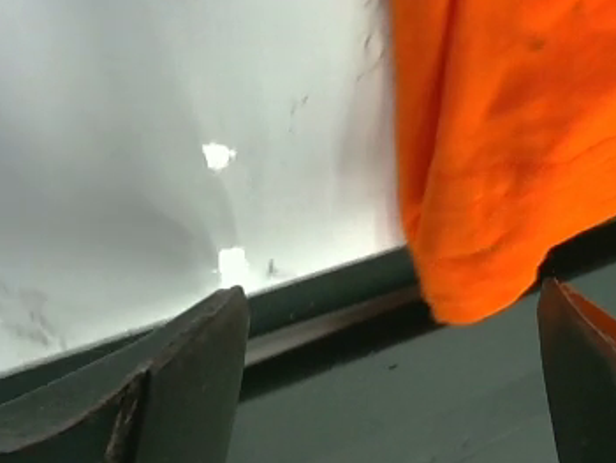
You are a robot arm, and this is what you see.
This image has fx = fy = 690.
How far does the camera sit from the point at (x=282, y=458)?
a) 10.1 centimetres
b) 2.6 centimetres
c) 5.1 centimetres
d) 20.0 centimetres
d)
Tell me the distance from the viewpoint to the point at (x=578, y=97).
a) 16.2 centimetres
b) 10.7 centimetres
a)
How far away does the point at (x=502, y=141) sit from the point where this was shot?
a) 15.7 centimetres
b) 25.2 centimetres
a)
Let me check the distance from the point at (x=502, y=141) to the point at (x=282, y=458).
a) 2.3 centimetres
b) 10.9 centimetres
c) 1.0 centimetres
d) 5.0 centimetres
b)
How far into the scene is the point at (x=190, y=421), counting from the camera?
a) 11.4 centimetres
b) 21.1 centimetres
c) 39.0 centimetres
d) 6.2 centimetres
a)
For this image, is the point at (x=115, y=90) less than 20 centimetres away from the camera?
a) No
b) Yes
b)
